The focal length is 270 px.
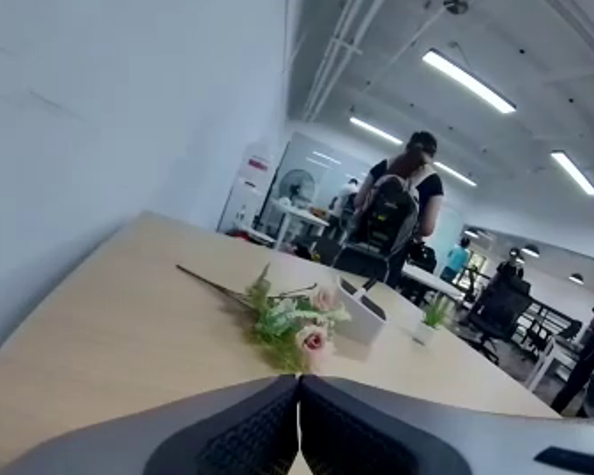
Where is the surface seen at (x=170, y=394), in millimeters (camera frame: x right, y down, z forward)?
(-122, 151, 219)

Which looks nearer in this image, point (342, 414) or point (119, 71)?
point (342, 414)

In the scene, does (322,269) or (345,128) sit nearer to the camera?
(322,269)

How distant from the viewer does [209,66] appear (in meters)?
0.892

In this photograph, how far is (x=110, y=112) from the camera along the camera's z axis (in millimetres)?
479

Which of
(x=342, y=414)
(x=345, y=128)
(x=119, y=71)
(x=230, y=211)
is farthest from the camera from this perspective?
(x=345, y=128)

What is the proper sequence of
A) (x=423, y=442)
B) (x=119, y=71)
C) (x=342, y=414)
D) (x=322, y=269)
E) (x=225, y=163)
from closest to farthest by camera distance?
(x=423, y=442)
(x=342, y=414)
(x=119, y=71)
(x=322, y=269)
(x=225, y=163)

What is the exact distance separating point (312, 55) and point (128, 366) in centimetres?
436.1

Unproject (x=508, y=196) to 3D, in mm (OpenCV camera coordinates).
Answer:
(4079, -808, 4351)

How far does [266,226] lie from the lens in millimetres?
4323

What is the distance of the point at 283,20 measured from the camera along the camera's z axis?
166.4 cm

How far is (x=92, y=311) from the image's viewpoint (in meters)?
0.273

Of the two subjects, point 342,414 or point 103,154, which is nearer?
point 342,414

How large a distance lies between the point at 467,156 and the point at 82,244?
5.860 metres

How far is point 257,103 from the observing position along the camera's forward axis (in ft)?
6.852

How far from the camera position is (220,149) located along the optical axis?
156.7 centimetres

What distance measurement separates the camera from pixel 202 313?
382mm

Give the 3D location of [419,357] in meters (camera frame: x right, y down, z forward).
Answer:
(0.269, 0.262, 0.522)

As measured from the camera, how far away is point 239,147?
2.143m

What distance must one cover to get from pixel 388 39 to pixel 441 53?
4.253 feet

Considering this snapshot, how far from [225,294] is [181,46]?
2.310ft

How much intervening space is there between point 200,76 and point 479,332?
164.70 inches

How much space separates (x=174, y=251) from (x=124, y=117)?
34.5 centimetres
